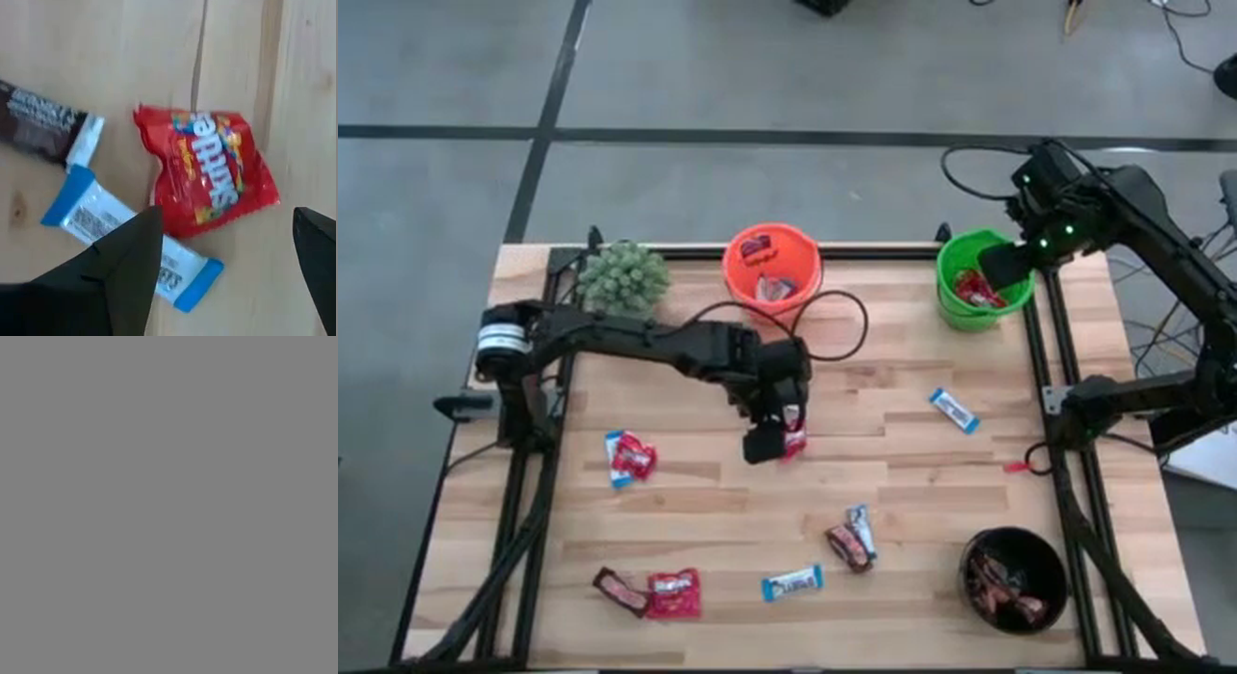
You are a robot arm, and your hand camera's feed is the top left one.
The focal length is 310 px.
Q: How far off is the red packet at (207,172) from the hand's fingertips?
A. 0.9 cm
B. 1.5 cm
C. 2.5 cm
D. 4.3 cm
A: D. 4.3 cm
